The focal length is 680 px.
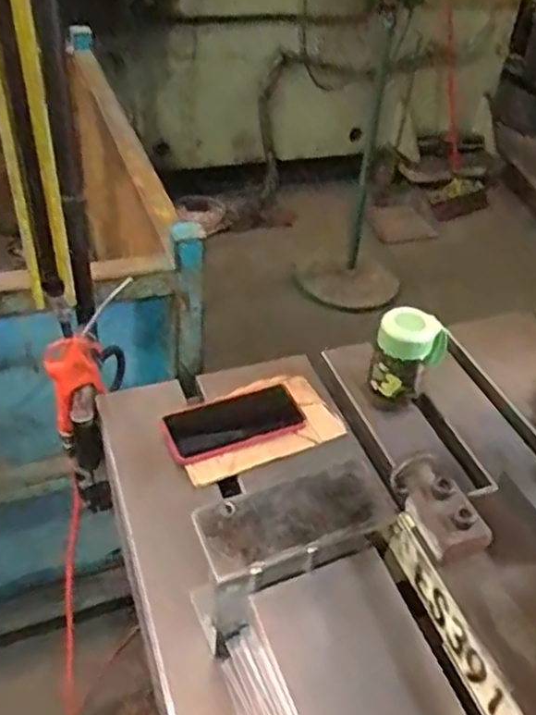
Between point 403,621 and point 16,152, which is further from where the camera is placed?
point 16,152

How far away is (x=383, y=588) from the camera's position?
0.584 metres

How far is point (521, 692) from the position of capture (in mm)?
494

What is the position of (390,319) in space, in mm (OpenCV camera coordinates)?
(145, -45, 803)

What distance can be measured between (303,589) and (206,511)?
0.346 feet

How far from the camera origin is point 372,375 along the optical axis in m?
0.853

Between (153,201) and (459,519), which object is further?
(153,201)

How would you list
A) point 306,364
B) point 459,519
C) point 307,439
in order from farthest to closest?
point 306,364, point 307,439, point 459,519

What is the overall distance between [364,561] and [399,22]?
2235mm

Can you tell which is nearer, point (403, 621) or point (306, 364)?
point (403, 621)

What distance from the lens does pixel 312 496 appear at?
23.94 inches

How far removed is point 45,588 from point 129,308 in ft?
2.653

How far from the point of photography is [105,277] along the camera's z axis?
1.062m

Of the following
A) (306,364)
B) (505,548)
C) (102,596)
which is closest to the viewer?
(505,548)

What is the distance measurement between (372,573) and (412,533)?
0.048 metres

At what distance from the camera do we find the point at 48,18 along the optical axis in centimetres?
69.6

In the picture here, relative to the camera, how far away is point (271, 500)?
60.3 cm

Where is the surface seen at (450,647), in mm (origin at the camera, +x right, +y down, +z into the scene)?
(146, 230, 552)

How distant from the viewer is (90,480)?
88.4cm

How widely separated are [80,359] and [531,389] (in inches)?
23.38

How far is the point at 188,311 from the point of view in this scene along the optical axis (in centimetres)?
113.1

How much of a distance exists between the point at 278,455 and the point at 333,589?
24.1 cm

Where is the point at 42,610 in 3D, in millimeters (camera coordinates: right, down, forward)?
(-509, 570, 1584)
